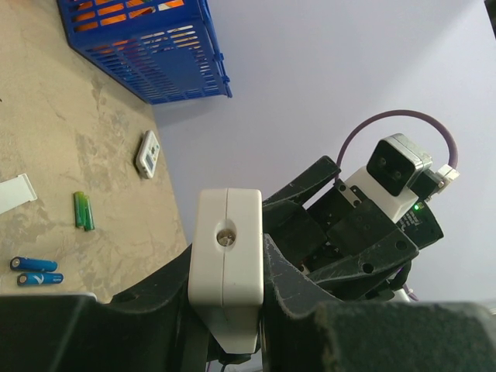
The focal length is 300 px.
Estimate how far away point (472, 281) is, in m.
0.761
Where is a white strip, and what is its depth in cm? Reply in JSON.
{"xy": [16, 190], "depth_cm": 27.3}
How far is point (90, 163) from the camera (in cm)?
41.1
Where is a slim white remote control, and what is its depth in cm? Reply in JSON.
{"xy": [147, 158], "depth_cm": 58.2}
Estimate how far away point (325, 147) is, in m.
0.796
